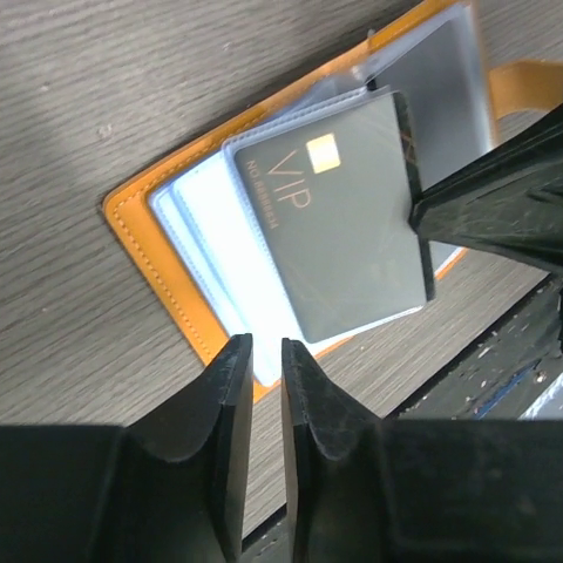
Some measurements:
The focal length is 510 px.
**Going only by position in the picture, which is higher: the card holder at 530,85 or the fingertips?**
the card holder at 530,85

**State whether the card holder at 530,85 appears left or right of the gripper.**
right

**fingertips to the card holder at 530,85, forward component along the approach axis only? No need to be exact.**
11 cm

